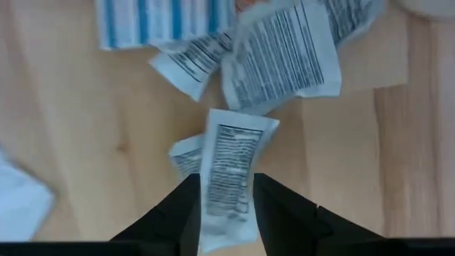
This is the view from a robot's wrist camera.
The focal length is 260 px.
Prompt: Which side of the frame, left or right, would you cut away to lose the small white packet at (x=3, y=201) while keeping the blue-striped packet at (x=138, y=23)?
Response: left

Prompt: If this photo were flipped vertically, top to bottom, would the blue-striped packet at (x=138, y=23) be on the right or left side of the small white packet at (x=3, y=201)?
Response: right

